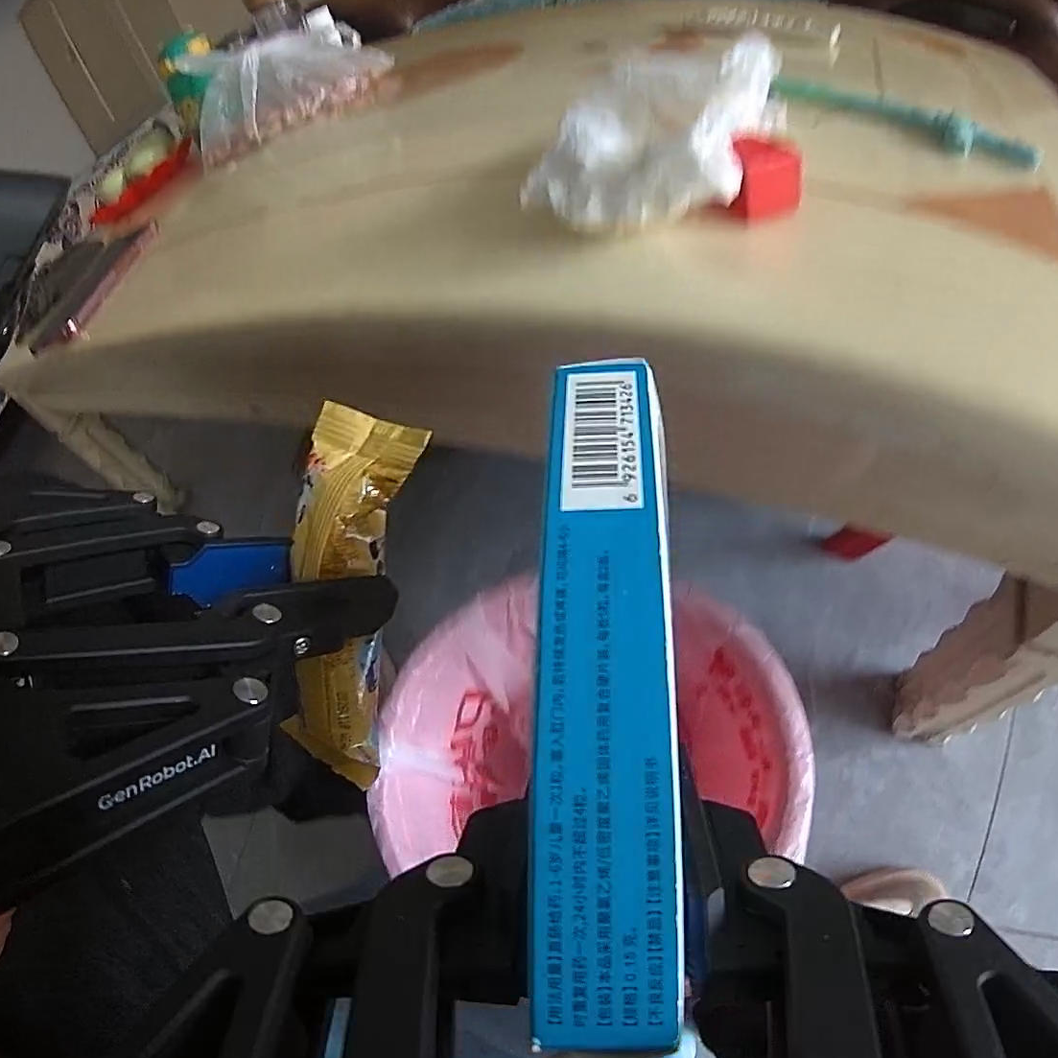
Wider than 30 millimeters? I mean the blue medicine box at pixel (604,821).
no
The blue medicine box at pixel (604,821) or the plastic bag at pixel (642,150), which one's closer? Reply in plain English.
The blue medicine box is closer to the camera.
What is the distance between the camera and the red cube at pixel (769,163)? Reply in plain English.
I'd say 167 millimeters.
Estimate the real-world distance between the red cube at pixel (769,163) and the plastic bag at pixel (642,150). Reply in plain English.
approx 49 millimeters
